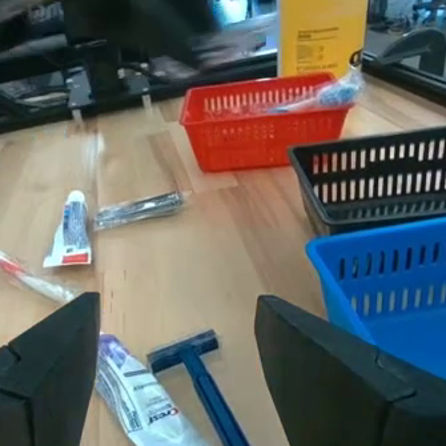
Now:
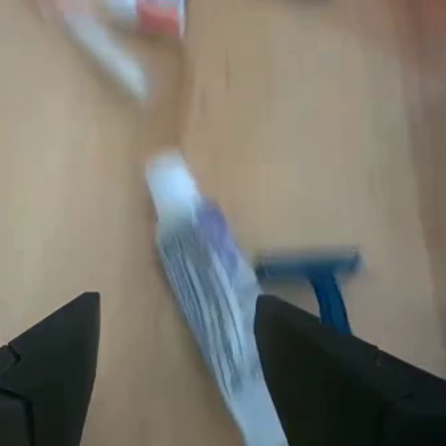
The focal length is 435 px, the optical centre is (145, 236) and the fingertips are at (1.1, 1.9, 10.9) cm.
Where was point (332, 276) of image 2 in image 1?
[197, 356]
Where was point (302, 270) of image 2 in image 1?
[179, 356]
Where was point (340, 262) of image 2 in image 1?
[204, 344]
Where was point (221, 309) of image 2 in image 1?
[120, 388]
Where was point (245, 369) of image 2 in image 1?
[140, 417]
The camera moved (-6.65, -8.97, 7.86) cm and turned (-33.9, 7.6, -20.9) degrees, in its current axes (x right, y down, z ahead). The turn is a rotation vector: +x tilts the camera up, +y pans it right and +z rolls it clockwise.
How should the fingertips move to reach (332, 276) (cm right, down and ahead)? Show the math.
In image 1: (197, 356)
Lens distortion: small
Without the rotation = (197, 356) rotated by (33.9, -7.6, 20.9) degrees = (141, 96)
Parallax in x = 141 - 332 = -191 px
Pixels from centre = 141 - 145 = -4 px
Depth = (focal length * move right - pixels from centre * move ahead) / parallax = (435 * (-6.65) - (-4) * 7.86) / (-191) = (-2892.75 - (-31.44)) / (-191) = -2861.31 / (-191) = 15.0 cm
Right of the camera = (x - centre x) * depth / focal length = (332 - 145) * 15.0 / 435 = 6.4 cm
Down from the camera = (y - centre y) * depth / focal length = (276 - 236) * 15.0 / 435 = 1.4 cm
Offset = (right, down, depth) - fingertips = (6.4, 1.4, 15.0) - (1.1, 1.9, 10.9) = (5.3, -0.5, 4.1) cm
Would closing now pinch that exact spot? no
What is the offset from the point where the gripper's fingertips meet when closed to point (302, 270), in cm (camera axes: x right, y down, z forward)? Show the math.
In image 1: (179, 356)
Lens distortion: small
Without the rotation = (179, 356) rotated by (33.9, -7.6, 20.9) degrees = (124, 90)
Parallax in y = 90 - 270 = -180 px
Pixels from centre = 90 - 236 = -146 px
Depth = (focal length * move down - pixels from centre * move ahead) / parallax = (435 * (-8.97) - (-146) * 7.86) / (-180) = (-3901.95 - (-1147.56)) / (-180) = -2754.39 / (-180) = 15.3 cm
Right of the camera = (x - centre x) * depth / focal length = (302 - 145) * 15.3 / 435 = 5.5 cm
Down from the camera = (y - centre y) * depth / focal length = (270 - 236) * 15.3 / 435 = 1.2 cm
Offset = (right, down, depth) - fingertips = (5.5, 1.2, 15.3) - (1.1, 1.9, 10.9) = (4.4, -0.7, 4.4) cm
Would closing now pinch that exact spot? no
